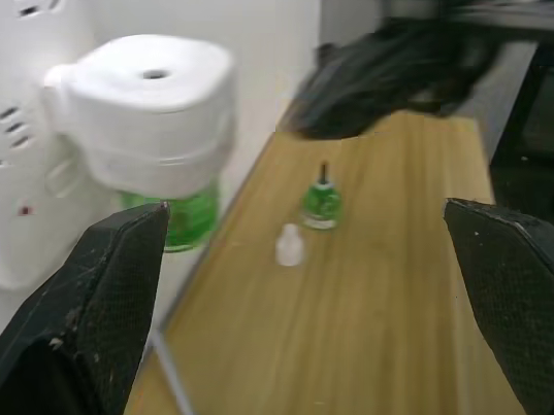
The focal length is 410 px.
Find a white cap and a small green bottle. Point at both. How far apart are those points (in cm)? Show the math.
White cap: at (288, 244), depth ≈ 42.6 cm
Small green bottle: at (322, 204), depth ≈ 45.6 cm
Difference in the image plane ≈ 5.6 cm
Depth difference = 45.6 − 42.6 = 3.0 cm
Total distance = √(difference in the image plane² + depth difference²) = √(5.6² + 3.0²) = 6.4 cm
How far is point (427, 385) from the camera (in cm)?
31.6
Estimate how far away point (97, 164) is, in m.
0.146
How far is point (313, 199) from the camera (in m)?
0.461
